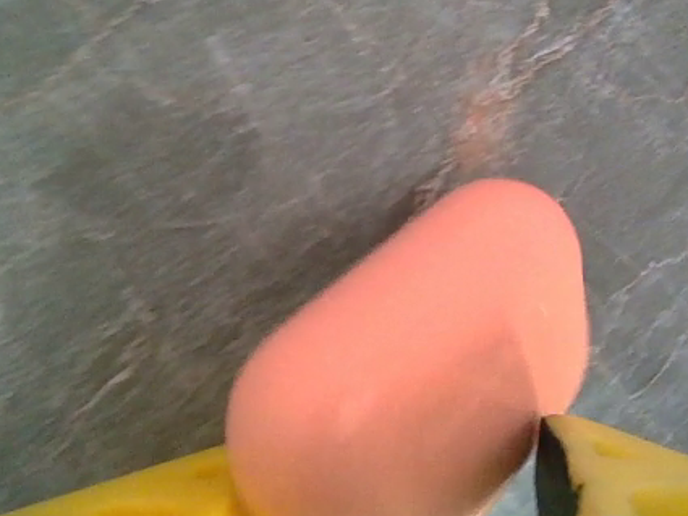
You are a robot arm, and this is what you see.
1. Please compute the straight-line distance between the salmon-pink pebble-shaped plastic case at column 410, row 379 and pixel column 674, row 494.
approximately 3.1cm
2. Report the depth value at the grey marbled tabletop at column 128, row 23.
approximately 9.3cm
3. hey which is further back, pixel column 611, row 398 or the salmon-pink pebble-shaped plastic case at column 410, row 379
pixel column 611, row 398
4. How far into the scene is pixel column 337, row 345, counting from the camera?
approximately 7.2cm
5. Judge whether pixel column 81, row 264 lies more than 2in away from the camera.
yes
